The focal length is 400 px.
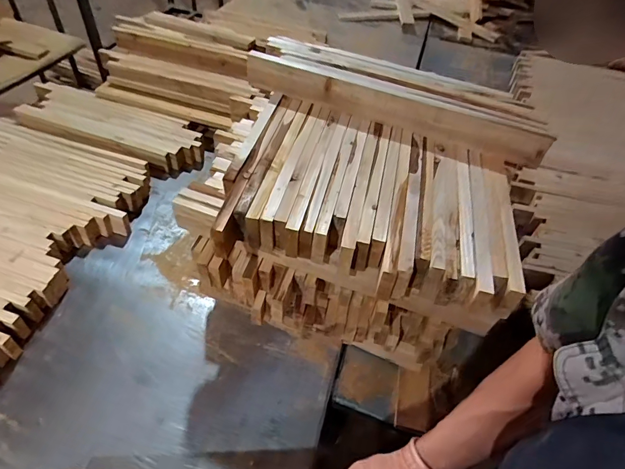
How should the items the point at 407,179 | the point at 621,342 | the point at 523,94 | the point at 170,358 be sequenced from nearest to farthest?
the point at 621,342, the point at 407,179, the point at 170,358, the point at 523,94

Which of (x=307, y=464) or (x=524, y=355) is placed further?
(x=307, y=464)

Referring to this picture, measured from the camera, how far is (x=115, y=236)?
0.925 metres

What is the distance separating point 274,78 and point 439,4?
1.944 m

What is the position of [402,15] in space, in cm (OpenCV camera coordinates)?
(46.9, -113.3, 204.9)

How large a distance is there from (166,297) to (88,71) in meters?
1.884

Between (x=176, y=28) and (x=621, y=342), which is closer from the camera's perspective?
(x=621, y=342)

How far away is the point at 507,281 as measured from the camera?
486mm

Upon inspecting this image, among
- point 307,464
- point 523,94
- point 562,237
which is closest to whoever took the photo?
point 307,464

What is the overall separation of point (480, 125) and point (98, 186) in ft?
2.778

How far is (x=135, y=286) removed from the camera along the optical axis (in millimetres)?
838

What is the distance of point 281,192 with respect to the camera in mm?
558

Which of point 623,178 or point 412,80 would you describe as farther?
point 623,178

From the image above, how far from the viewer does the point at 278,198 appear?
0.546 metres

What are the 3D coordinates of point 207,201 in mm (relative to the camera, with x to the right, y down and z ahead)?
(-163, -52, 618)

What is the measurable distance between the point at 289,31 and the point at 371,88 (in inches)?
44.09

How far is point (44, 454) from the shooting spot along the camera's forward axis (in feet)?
2.048

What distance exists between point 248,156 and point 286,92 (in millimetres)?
192

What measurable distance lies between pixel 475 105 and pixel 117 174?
82.2 cm

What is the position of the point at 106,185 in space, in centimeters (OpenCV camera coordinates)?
(-49.7, -11.7, 95.2)

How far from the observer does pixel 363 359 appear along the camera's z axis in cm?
78.6

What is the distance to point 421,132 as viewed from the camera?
0.684 metres

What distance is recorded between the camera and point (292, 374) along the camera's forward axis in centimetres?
74.0
